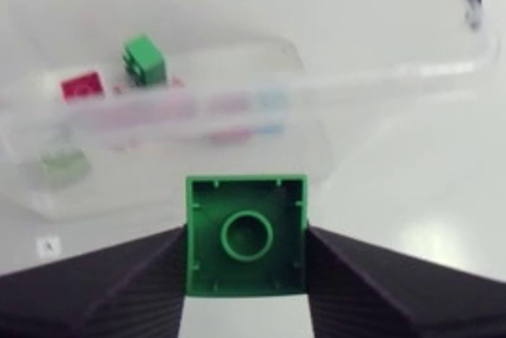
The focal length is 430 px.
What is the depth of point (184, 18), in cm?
31.2
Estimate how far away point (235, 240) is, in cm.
11.0
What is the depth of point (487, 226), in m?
0.32
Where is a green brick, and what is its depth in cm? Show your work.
Location: (245, 209)
Opposite edges: (246, 177), (246, 295)
Span in pixels = 295 - 177 = 118 px
Physical span ~ 3.1 cm
Distance from the camera = focal length * physical span / span in pixels = 430 * 3.1 / 118 = 11.3 cm
